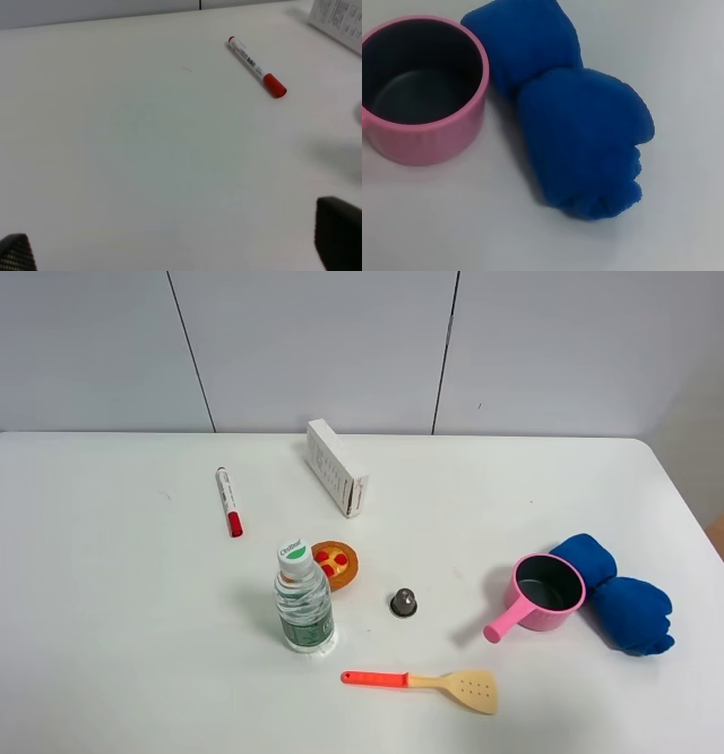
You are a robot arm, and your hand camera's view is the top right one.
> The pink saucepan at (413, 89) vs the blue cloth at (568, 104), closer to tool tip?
blue cloth
